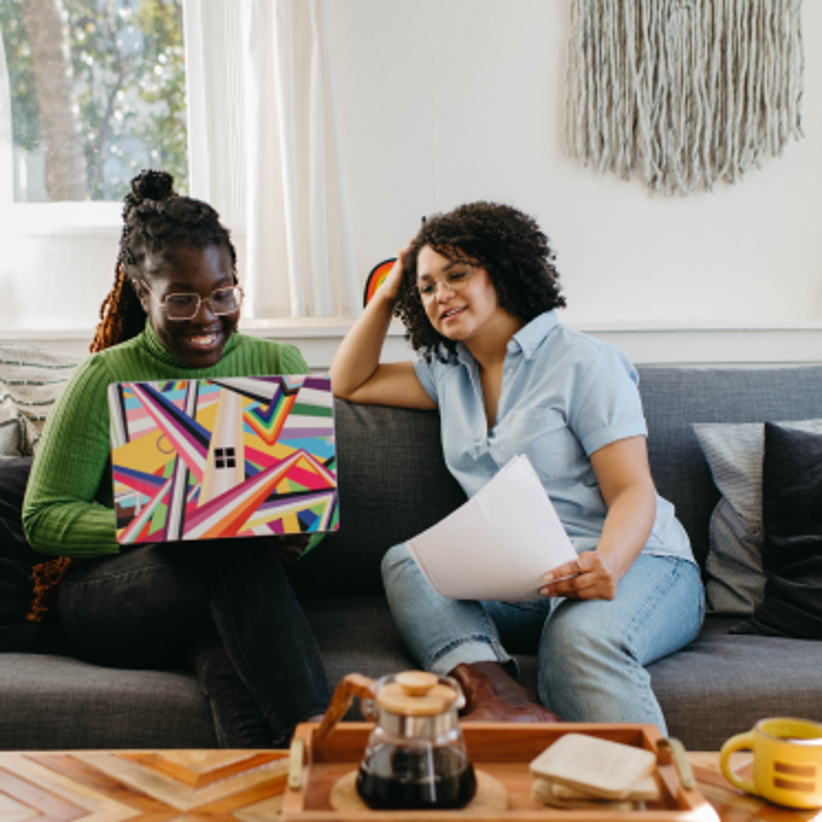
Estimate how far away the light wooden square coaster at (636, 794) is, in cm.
76.2
